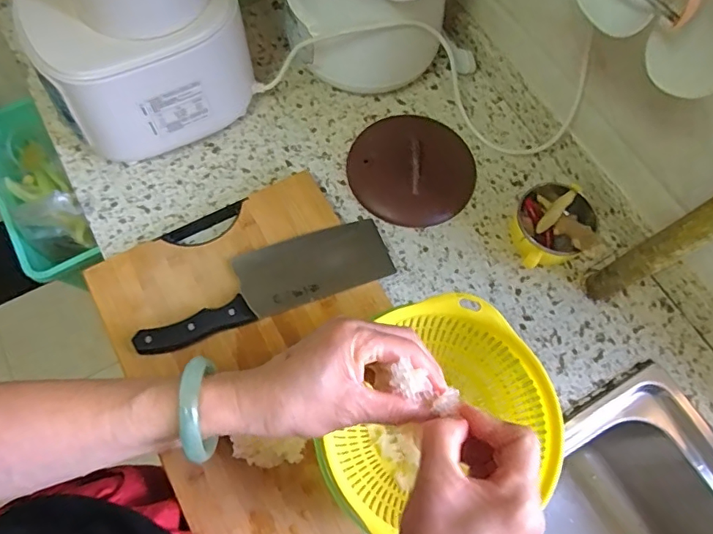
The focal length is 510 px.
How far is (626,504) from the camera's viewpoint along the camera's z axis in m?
0.72

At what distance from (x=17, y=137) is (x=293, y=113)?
0.44 m

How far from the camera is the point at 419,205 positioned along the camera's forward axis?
0.66 m

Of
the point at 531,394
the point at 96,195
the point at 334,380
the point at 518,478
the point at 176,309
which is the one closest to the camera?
the point at 518,478

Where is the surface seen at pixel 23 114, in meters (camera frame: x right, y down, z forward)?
(-0.492, -0.226, 0.761)

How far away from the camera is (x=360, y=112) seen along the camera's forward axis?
0.72 meters

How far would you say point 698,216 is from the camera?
17.71 inches

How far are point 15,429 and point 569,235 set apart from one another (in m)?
0.56

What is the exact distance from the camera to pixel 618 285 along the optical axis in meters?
0.58

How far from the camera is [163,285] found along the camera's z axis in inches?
23.12

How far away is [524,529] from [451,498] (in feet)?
0.14

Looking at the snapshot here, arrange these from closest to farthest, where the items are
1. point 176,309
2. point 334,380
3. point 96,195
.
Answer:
point 334,380 → point 176,309 → point 96,195

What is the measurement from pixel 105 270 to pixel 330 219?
26.9 centimetres

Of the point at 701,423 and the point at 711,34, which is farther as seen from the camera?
the point at 701,423

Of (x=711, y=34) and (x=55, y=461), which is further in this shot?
(x=711, y=34)

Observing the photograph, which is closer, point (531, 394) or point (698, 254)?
point (531, 394)

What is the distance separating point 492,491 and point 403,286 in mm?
361

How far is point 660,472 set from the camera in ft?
2.11

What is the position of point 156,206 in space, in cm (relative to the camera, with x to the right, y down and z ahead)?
(-25.5, -7.7, 65.4)

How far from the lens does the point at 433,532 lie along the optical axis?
282 mm

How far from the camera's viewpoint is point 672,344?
2.024 ft

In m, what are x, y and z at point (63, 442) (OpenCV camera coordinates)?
(-0.176, 0.106, 0.309)

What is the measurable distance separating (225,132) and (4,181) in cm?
33.5
